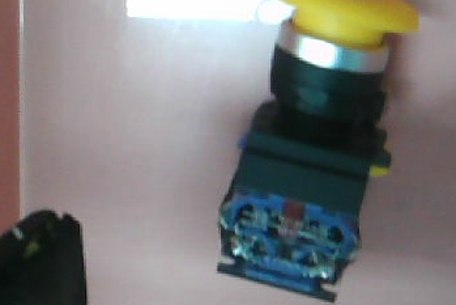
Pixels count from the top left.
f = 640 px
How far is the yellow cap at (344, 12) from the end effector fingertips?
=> From the fingertips, the distance to the yellow cap at (344, 12) comes to 59 mm.
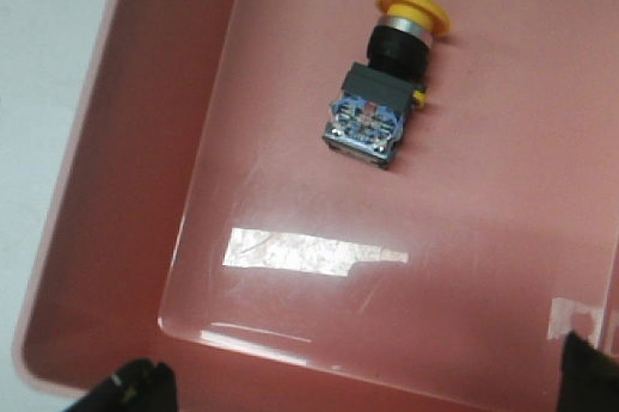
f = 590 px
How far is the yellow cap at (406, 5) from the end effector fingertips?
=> From the fingertips, the distance to the yellow cap at (406, 5) comes to 220 mm.
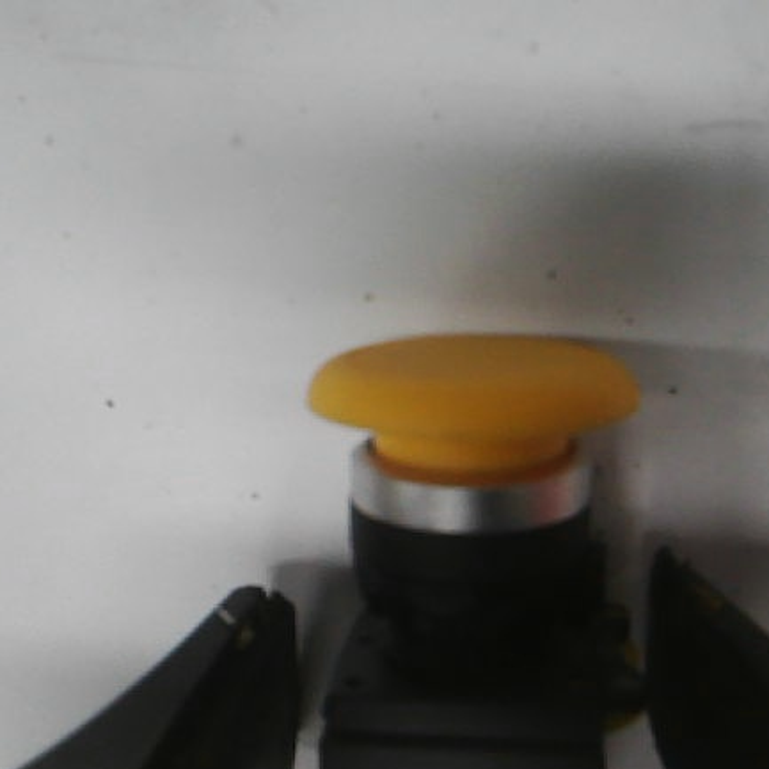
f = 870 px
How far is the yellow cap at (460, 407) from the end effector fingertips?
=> From the fingertips, the distance to the yellow cap at (460, 407) comes to 41 mm.
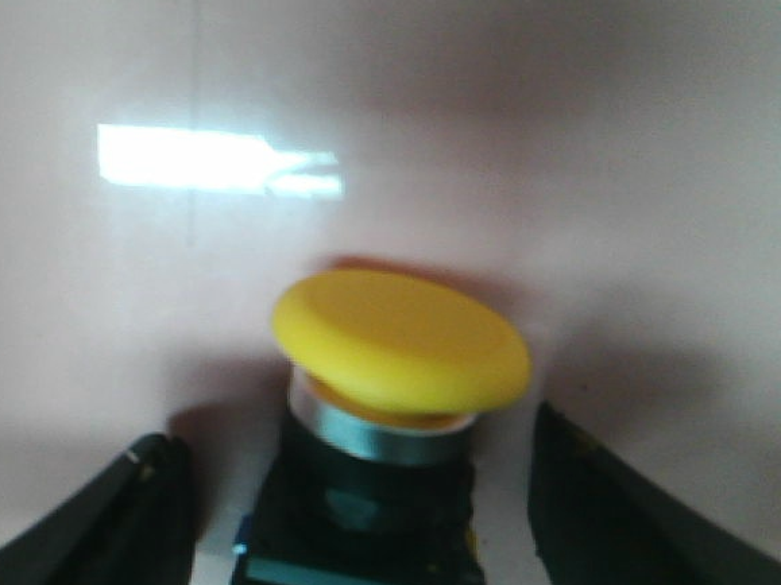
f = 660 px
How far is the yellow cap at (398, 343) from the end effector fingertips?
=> From the fingertips, the distance to the yellow cap at (398, 343) comes to 40 mm.
